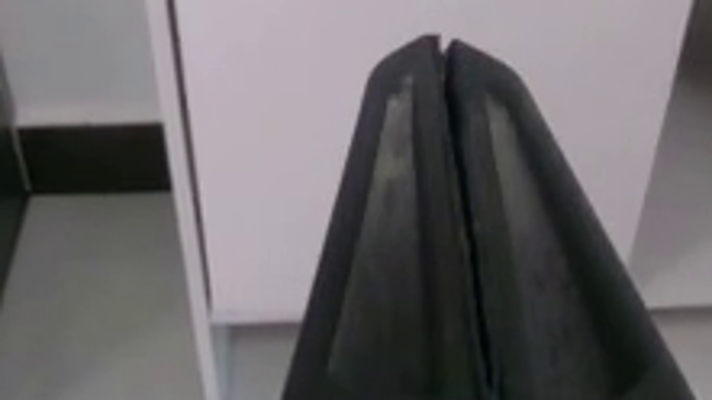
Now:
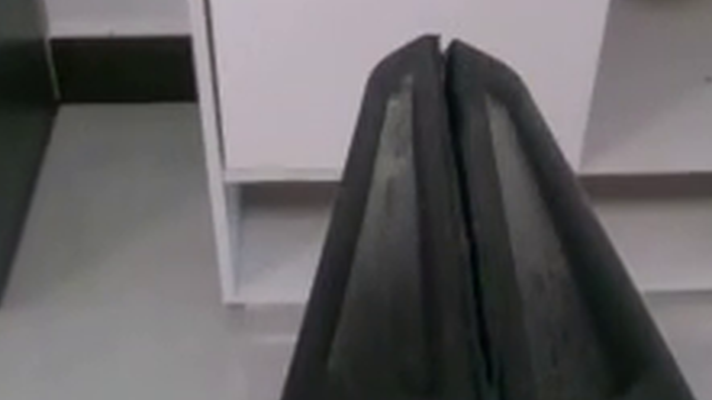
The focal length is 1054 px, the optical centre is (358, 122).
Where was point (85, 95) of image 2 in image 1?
[60, 184]
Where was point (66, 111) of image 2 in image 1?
[37, 204]
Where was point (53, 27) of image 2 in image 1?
[20, 115]
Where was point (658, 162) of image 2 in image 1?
[708, 293]
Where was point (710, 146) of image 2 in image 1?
out of view
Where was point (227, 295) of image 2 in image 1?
out of view
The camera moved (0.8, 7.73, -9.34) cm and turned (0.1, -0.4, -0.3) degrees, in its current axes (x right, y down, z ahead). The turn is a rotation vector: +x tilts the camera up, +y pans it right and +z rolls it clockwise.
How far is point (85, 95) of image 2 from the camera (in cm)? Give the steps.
Same point in image 1: (60, 184)
Lens distortion: small
Without the rotation = (60, 184) rotated by (-0.1, 0.4, 0.3) degrees = (68, 184)
Disparity in y = 184 - 95 = 89 px
Pixels from centre = 184 - 122 = 62 px
Depth = (focal length * move down - pixels from centre * move ahead) / disparity = (1054 * 7.73 - 62 * (-9.34)) / 89 = (8147.42 - (-579.08)) / 89 = 8726.5 / 89 = 98.1 cm
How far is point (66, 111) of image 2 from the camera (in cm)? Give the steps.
Same point in image 1: (37, 204)
Lens distortion: small
Without the rotation = (37, 204) rotated by (-0.1, 0.4, 0.3) degrees = (45, 204)
Disparity in y = 204 - 111 = 93 px
Pixels from centre = 204 - 122 = 82 px
Depth = (focal length * move down - pixels from centre * move ahead) / disparity = (1054 * 7.73 - 82 * (-9.34)) / 93 = (8147.42 - (-765.88)) / 93 = 8913.3 / 93 = 95.8 cm
